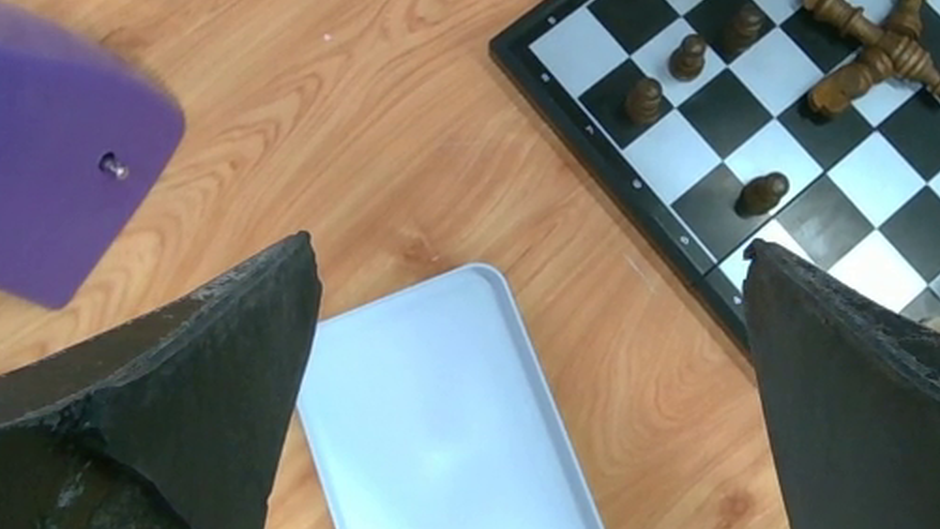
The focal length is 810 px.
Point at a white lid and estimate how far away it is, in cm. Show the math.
Position in the image: (451, 436)
Edge pixels: (332, 519), (564, 427)
Size in pixels = √((564 - 332)² + (519 - 427)²) = 250 px
Physical size ≈ 10.3 cm
Distance from the camera = focal length · physical size / size in pixels = 810 · 10.3 / 250 = 33.4 cm
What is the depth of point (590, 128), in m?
0.362
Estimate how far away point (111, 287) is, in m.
0.360
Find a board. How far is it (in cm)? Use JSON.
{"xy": [610, 154], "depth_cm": 35.9}
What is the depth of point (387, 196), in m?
0.371
